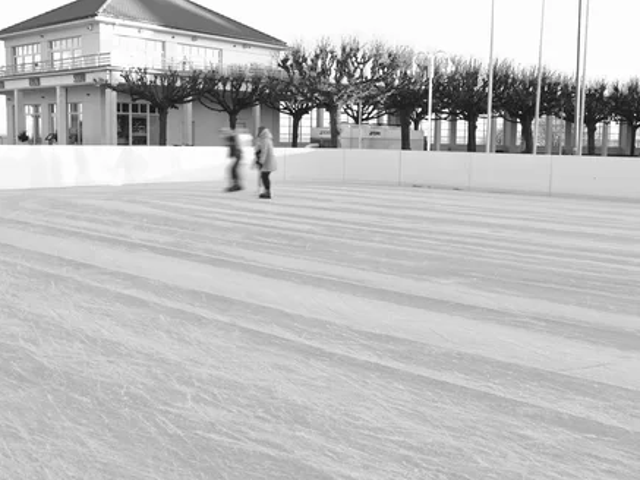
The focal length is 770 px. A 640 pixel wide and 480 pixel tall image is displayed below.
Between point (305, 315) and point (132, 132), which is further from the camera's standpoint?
point (132, 132)

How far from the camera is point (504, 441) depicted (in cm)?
367

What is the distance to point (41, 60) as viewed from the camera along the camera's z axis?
2110 inches

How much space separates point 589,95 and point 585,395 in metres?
58.3

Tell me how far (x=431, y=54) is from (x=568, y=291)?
126 feet

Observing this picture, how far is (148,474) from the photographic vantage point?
3.24m

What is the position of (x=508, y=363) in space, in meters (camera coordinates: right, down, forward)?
(1.22, 0.80, 4.98)

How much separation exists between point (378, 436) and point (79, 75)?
49422mm

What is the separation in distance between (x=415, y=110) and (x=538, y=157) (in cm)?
2977

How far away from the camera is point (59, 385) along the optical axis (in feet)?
14.3

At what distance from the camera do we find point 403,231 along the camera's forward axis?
39.9 feet

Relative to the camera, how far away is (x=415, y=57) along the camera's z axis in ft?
174

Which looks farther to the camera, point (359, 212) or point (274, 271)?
point (359, 212)

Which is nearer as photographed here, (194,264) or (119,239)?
(194,264)

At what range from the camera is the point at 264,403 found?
4128 mm

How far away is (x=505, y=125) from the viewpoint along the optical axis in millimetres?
66568

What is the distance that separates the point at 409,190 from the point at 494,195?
261cm

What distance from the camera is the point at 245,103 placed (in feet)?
158

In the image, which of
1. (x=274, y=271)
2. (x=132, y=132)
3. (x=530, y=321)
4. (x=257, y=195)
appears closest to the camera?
(x=530, y=321)

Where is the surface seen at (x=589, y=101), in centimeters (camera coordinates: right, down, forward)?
(2045, -1051, 5807)

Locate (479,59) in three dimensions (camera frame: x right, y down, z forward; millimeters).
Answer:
(12110, -13723, 57930)

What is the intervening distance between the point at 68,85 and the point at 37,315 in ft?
157

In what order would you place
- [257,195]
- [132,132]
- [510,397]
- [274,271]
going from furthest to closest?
[132,132] → [257,195] → [274,271] → [510,397]
